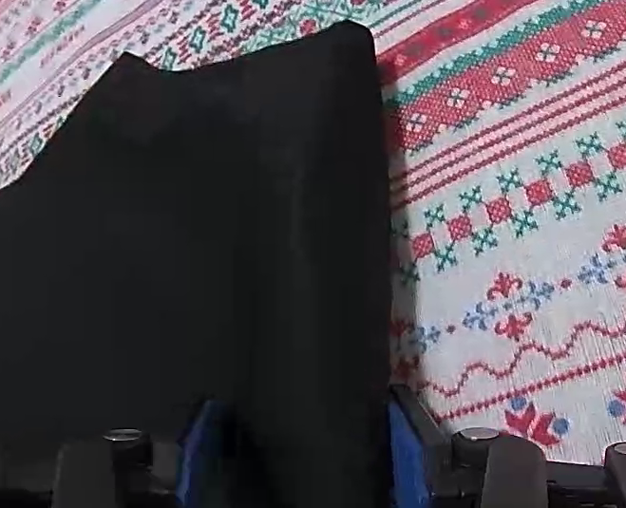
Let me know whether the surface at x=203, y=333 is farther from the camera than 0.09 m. yes
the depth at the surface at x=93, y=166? 0.267 m
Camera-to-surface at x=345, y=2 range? 0.243 m
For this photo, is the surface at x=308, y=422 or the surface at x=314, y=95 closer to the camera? the surface at x=308, y=422
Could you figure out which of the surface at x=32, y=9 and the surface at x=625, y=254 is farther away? the surface at x=32, y=9
